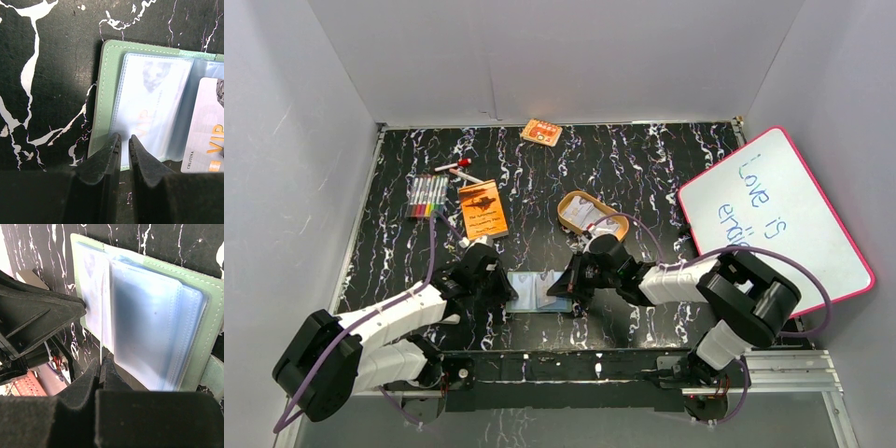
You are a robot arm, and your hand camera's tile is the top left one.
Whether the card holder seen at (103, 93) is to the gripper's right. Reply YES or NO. NO
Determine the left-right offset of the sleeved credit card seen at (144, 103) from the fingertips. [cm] right 1.5 cm
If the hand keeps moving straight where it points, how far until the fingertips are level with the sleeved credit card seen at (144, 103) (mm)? 18 mm
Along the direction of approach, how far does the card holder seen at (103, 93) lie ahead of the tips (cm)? 1.3 cm
